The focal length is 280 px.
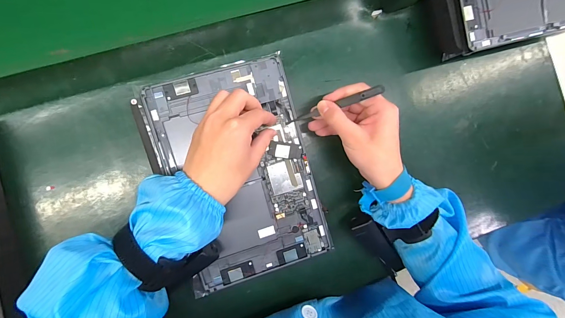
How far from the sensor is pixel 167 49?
1.102 ft

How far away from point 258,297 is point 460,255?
274mm

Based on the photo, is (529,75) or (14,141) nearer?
(14,141)

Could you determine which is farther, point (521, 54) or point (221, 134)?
point (521, 54)

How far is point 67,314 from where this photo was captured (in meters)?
0.217

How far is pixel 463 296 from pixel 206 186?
318 mm

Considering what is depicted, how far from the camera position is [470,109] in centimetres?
41.1

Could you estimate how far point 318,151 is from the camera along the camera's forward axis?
0.377 metres

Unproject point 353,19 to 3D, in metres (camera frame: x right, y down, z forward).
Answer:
(0.093, -0.183, 0.373)

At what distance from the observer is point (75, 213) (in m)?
0.332

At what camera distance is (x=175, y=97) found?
0.329m

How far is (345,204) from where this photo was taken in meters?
0.392

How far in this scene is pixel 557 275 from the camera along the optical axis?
0.638 meters

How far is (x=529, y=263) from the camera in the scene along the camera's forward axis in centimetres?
68.5

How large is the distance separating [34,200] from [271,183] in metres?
0.274

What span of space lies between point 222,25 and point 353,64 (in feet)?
0.574

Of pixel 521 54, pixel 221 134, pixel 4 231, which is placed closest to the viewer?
pixel 221 134

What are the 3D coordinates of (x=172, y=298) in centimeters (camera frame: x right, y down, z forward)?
(-14.2, 18.1, 36.7)

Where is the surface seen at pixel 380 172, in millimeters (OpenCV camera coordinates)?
(106, 14, 309)

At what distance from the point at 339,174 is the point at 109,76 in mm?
306

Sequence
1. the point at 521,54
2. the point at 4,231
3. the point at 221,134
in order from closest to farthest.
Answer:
1. the point at 221,134
2. the point at 4,231
3. the point at 521,54

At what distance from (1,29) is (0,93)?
0.276 ft
